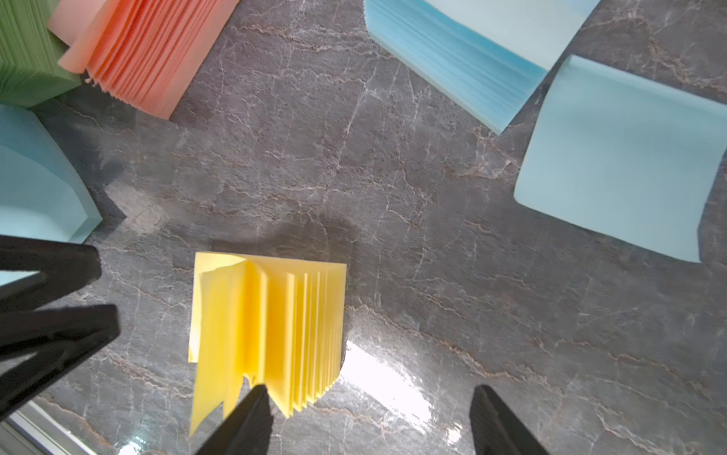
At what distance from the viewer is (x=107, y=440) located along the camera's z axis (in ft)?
0.593

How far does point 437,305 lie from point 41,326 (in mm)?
146

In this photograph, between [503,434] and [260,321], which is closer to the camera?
[503,434]

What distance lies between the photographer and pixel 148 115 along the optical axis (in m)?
0.176

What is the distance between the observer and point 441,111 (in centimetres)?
15.1

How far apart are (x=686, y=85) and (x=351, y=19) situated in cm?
15.6

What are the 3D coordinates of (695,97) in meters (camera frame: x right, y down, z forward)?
(0.142, -0.052, 0.130)

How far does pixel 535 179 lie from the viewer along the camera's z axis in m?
0.144

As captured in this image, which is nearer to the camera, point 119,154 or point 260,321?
point 260,321

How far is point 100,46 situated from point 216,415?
0.566 ft

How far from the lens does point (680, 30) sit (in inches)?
5.33

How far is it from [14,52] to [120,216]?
0.085m

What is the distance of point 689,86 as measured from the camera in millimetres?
135

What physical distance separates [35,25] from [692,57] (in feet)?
1.046

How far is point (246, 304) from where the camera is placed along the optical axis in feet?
0.400

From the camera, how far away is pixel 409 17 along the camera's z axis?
0.125 m

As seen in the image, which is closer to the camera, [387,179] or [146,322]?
[387,179]

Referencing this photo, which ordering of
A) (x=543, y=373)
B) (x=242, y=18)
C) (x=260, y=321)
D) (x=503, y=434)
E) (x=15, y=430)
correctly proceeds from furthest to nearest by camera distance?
(x=15, y=430), (x=242, y=18), (x=543, y=373), (x=260, y=321), (x=503, y=434)

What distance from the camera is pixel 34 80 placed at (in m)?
0.167

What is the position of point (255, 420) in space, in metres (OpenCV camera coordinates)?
(-0.030, 0.050, 0.087)

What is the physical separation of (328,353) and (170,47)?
156 millimetres

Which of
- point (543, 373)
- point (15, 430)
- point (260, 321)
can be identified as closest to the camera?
point (260, 321)

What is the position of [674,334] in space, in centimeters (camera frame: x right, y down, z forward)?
(13.8, 4.4, 13.6)
